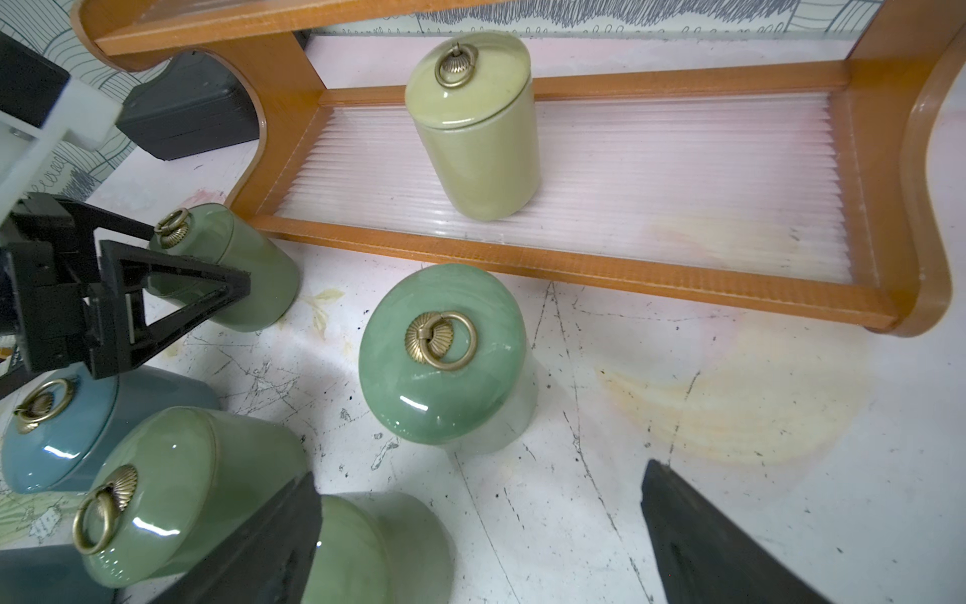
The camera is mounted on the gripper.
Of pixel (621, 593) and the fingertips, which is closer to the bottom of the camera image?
Pixel (621, 593).
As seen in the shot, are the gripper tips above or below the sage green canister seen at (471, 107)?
Below.
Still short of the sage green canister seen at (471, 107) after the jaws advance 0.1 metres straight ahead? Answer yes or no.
Yes.
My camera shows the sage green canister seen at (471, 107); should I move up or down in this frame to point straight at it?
Up.
